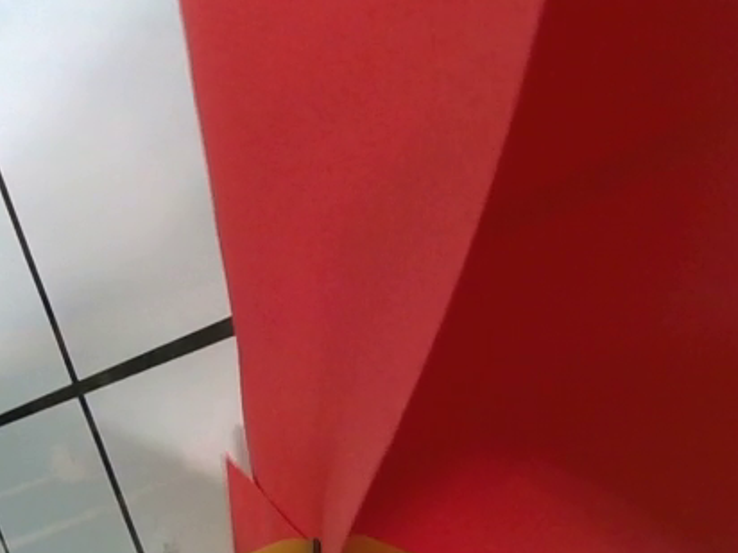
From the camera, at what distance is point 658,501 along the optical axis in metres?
0.096

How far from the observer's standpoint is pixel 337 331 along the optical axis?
0.402ft

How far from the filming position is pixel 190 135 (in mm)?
139

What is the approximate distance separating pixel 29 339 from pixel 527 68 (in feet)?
0.550

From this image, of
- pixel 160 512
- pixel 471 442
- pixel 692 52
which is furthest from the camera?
pixel 160 512

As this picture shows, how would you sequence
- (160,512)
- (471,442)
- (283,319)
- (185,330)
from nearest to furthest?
1. (471,442)
2. (283,319)
3. (185,330)
4. (160,512)

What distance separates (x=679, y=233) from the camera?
8.8 cm

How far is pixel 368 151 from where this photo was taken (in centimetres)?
11.2

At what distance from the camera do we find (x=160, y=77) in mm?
141

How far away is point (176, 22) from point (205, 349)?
67 millimetres

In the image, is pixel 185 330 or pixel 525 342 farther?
pixel 185 330

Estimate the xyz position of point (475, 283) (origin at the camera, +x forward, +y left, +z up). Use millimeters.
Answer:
(102, -15, -1)

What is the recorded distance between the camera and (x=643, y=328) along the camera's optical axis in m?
0.092

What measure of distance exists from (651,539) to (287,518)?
7.3 centimetres

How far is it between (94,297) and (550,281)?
4.80 inches

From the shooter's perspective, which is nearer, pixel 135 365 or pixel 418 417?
pixel 418 417

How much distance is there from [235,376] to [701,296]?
0.302 feet

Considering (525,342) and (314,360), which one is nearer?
(525,342)

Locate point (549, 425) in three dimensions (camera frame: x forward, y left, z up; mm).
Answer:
(101, -25, -21)

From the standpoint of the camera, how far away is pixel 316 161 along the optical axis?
0.118 metres

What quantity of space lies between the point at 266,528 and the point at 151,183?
7.9 centimetres

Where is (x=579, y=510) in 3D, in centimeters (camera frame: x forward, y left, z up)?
(10.1, -3.0, -3.3)

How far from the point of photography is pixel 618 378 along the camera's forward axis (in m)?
0.095
